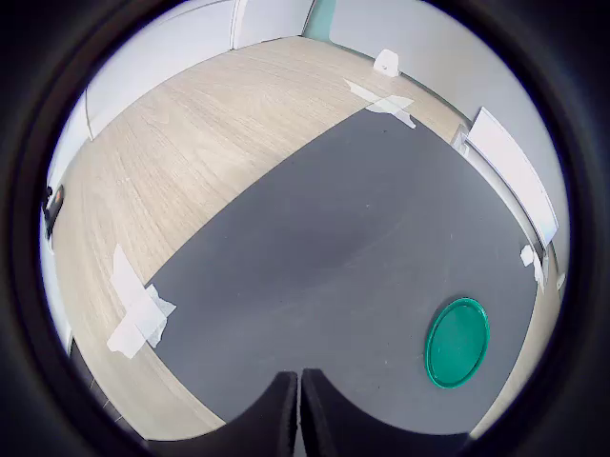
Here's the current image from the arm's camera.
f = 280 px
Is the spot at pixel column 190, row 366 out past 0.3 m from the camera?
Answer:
No.
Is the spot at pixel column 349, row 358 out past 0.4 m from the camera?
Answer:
No.
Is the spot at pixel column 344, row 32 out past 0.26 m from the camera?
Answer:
Yes.
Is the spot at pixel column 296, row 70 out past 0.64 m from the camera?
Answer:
No.
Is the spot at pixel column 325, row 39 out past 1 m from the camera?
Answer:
No.
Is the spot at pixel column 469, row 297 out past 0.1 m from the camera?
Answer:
Yes.
